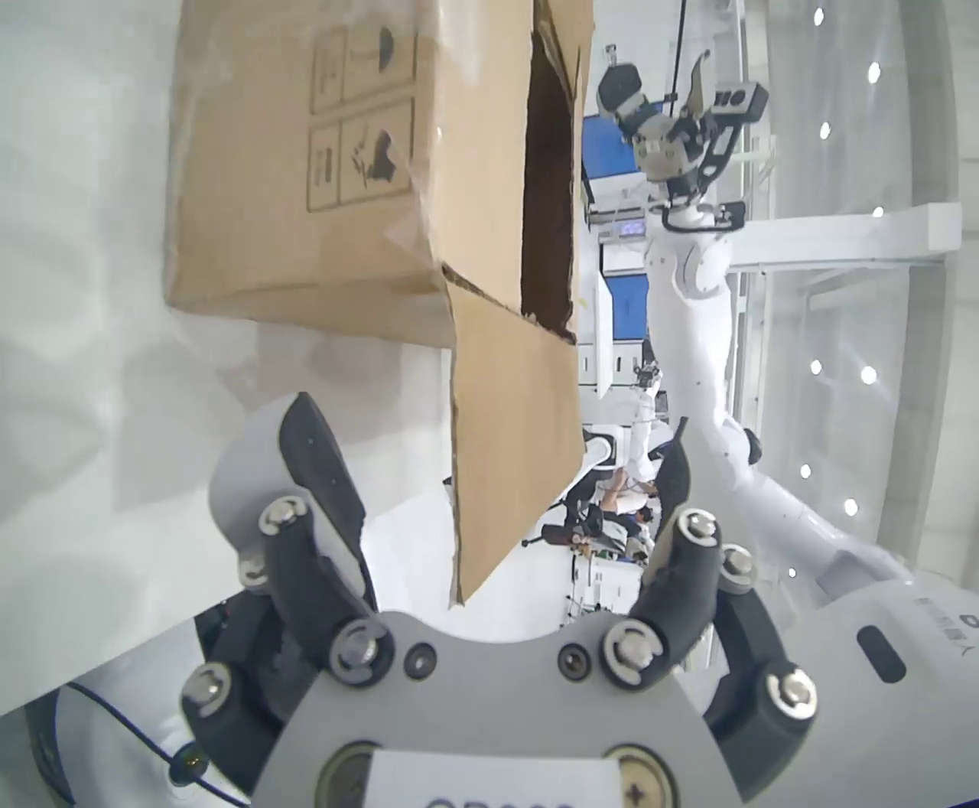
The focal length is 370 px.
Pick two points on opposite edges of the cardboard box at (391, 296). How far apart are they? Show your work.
Actual size: about 28.7 cm
Opposite edges: (166, 291), (571, 301)
Size in pixels = sqrt((571 - 166)^2 + (301 - 291)^2) = 405 px
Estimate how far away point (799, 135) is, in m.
4.462
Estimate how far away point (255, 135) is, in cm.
14.9
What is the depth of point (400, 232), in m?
0.129
